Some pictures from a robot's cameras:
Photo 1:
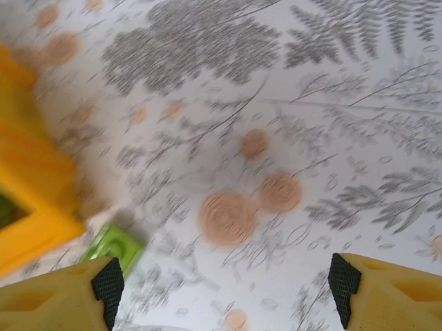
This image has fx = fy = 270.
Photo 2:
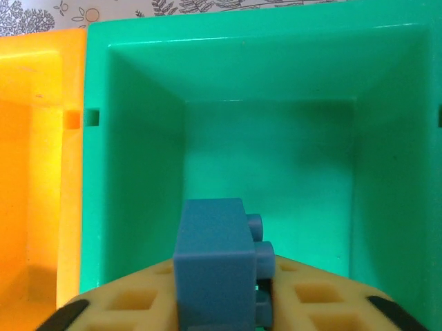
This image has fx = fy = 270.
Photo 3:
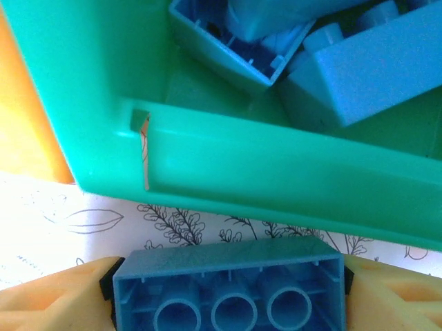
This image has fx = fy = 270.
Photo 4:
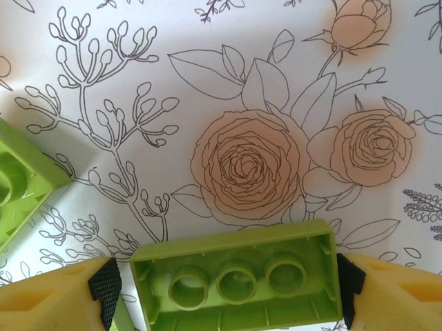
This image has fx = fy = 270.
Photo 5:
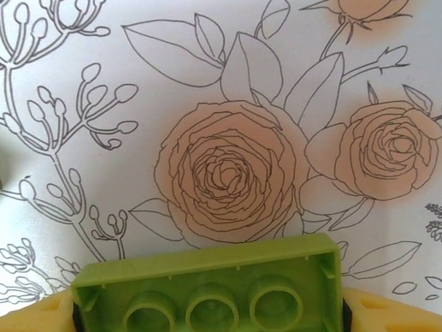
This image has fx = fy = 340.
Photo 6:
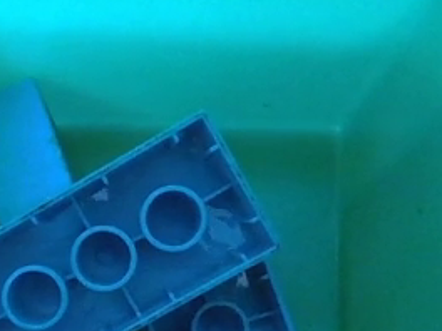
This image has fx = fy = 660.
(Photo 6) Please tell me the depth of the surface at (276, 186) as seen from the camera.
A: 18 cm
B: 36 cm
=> A
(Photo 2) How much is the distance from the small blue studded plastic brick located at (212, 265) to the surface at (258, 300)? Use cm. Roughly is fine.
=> 2 cm
